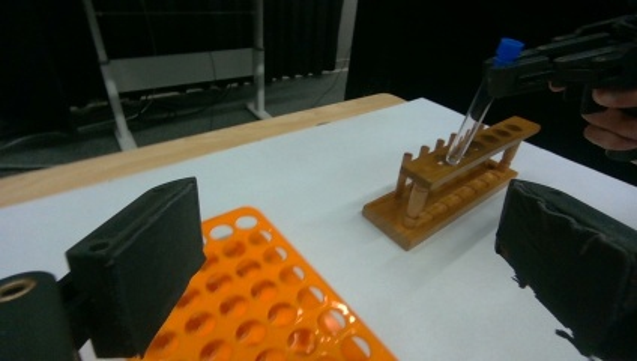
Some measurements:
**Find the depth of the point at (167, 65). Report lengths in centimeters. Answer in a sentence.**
The point at (167, 65) is at a depth of 160.4 cm.

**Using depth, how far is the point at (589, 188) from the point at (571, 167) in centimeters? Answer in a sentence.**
The distance separating the point at (589, 188) and the point at (571, 167) is roughly 5.6 cm.

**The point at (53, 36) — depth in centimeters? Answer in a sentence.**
The distance between the lens and the point at (53, 36) is 162.0 cm.

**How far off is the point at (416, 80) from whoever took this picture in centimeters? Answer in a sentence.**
The depth of the point at (416, 80) is 132.8 cm.

